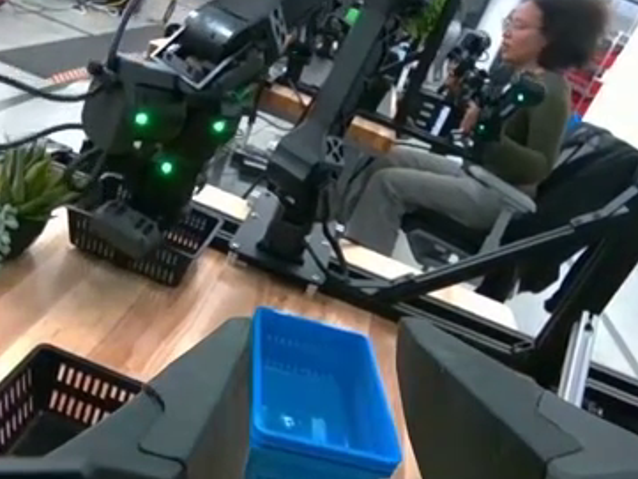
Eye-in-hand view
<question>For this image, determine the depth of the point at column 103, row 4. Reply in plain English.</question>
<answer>About 189.5 in.</answer>
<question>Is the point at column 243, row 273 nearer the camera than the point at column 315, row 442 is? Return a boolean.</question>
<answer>False</answer>
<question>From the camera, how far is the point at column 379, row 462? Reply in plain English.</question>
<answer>Estimated at 16.1 in.</answer>
